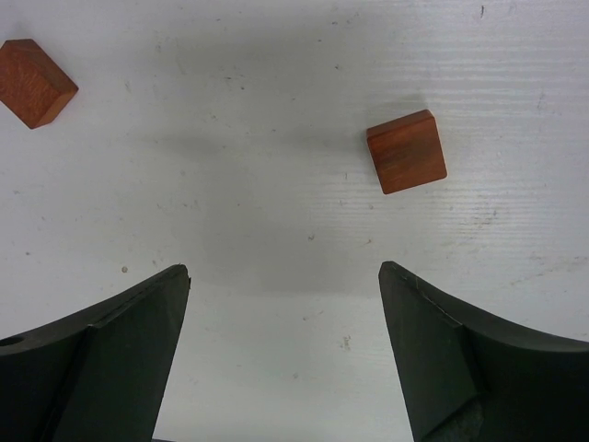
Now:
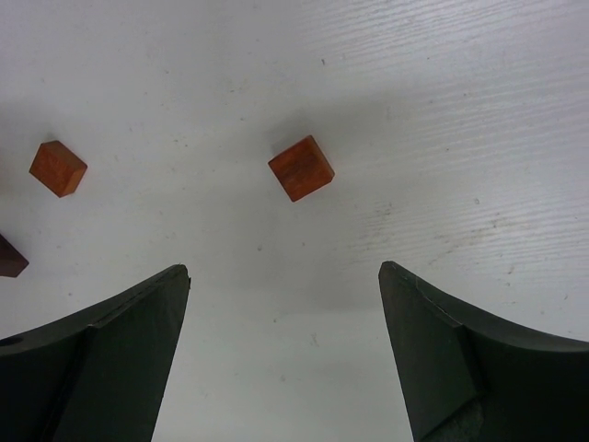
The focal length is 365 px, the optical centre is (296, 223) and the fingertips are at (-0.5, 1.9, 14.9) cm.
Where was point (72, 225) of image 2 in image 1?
[42, 166]
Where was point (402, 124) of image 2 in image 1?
[551, 120]
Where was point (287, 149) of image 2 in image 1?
[396, 124]
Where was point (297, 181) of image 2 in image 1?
[400, 169]
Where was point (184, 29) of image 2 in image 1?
out of view
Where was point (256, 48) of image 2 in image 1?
out of view
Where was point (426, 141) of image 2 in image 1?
[570, 146]
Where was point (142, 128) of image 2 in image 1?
[177, 49]
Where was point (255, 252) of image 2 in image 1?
[303, 241]
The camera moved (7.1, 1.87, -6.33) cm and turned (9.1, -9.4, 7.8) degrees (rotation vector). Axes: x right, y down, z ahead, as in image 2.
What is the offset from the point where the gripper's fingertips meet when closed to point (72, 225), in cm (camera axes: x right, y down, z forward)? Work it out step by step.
In image 1: (42, 166)
Lens distortion: small
Without the rotation = (42, 166) rotated by (-9.1, 9.4, -7.8) degrees = (122, 255)
Parallax in x = 122 - 72 = 50 px
Pixels from centre = 122 - 296 = -174 px
Depth = (focal length · move right - pixels from centre · move ahead) / parallax = (365 · 7.1 - (-174) · (-6.33)) / 50 = (2591.5 - 1101.42) / 50 = 1490.08 / 50 = 29.8 cm
Right of the camera ≈ -18.5 cm
Down from the camera ≈ 0.1 cm
Offset = (right, down, depth) - fingertips = (-18.5, 0.1, 29.8) - (-0.5, 1.9, 14.9) = (-18.0, -1.8, 14.9) cm
Between the fingers? no
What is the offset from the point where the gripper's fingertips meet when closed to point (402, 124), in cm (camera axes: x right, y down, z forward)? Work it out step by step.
In image 1: (551, 120)
Lens distortion: small
Without the rotation = (551, 120) rotated by (-9.1, 9.4, -7.8) degrees = (623, 130)
Parallax in x = 623 - 402 = 221 px
Pixels from centre = 623 - 296 = 327 px
Depth = (focal length · move right - pixels from centre · move ahead) / parallax = (365 · 7.1 - 327 · (-6.33)) / 221 = (2591.5 - (-2069.91)) / 221 = 4661.41 / 221 = 21.1 cm
Right of the camera = (x - centre x) · depth / focal length = (402 - 296) · 21.1 / 365 = 6.1 cm
Down from the camera = (y - centre y) · depth / focal length = (124 - 223) · 21.1 / 365 = -5.7 cm
Offset = (right, down, depth) - fingertips = (6.1, -5.7, 21.1) - (-0.5, 1.9, 14.9) = (6.6, -7.6, 6.2) cm
Between the fingers? no
